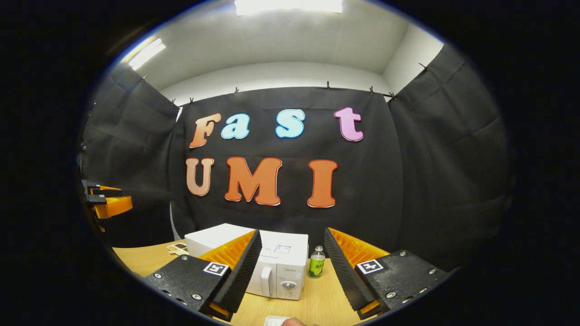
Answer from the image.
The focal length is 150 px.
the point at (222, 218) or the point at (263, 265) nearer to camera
the point at (263, 265)

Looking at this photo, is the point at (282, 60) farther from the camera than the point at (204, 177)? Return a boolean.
true

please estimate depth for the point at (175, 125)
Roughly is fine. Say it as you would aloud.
ninety-one centimetres

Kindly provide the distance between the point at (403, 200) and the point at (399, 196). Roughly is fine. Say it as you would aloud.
four centimetres

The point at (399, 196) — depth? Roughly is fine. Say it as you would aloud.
sixty-seven centimetres

